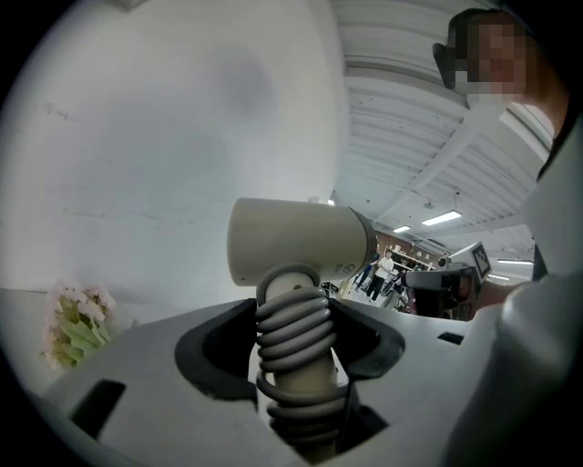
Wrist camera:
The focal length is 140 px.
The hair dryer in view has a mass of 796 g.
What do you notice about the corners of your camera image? The corners are dark because of the wide, fisheye-like view.
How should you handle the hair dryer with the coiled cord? Hold it firmly by the handle and keep the coiled cord from snagging.
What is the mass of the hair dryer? 796 g
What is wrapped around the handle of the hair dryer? A coiled grey cord is wrapped around the handle.
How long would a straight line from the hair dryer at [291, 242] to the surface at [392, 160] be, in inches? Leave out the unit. 106.3
